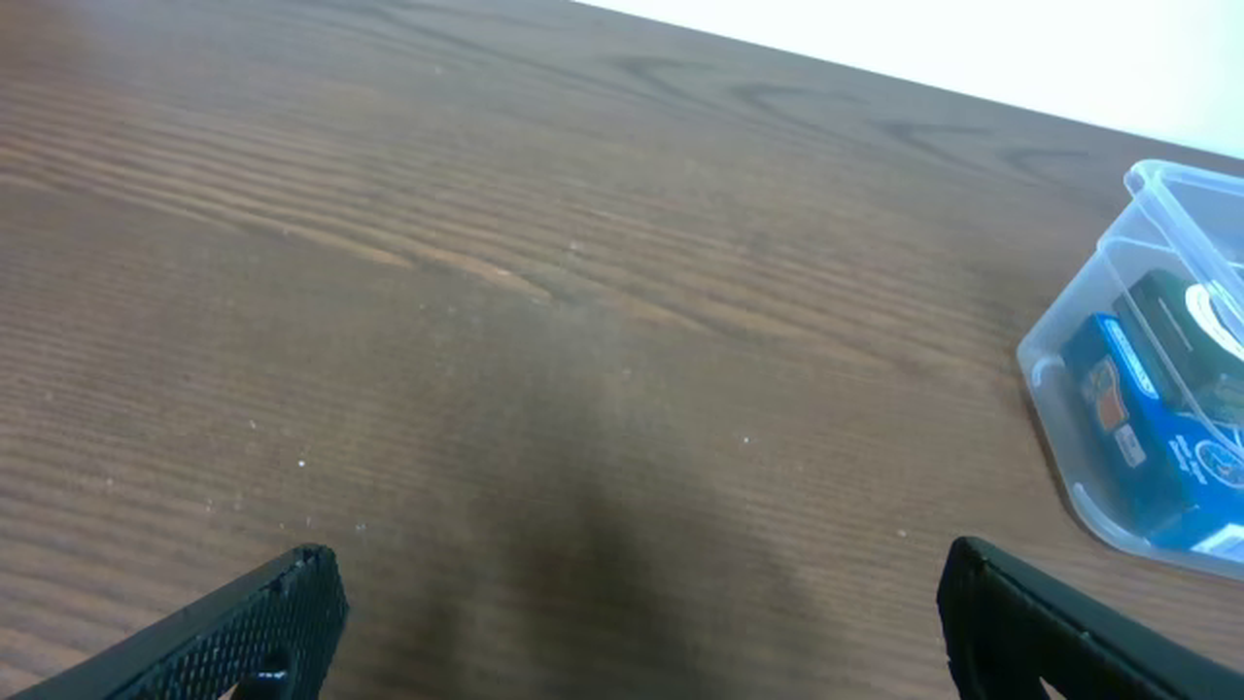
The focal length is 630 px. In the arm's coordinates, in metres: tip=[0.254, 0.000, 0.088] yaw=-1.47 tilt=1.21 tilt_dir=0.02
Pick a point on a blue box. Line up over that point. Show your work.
Blue box: pixel (1173, 469)
Spot straight below the gripper: below the picture
Offset right in the picture ≈ 0.200 m
Offset up in the picture ≈ 0.074 m
Picture right, in the arm's axes = (cos(yaw), sin(yaw)) = (cos(-1.47), sin(-1.47)) = (0.101, -0.995)
Picture up, in the arm's axes = (-sin(yaw), cos(yaw)) = (0.995, 0.101)
Move = offset right × picture right + offset up × picture up = 0.200 × (0.101, -0.995) + 0.074 × (0.995, 0.101) = (0.094, -0.192) m
Target = tip + move = (0.254, 0.000) + (0.094, -0.192) = (0.348, -0.192) m
Length of the move = √(0.094² + (-0.192)²) = 0.214 m
Lined up before the move (within 0.02 m)? 0.214 ≥ 0.02, so no
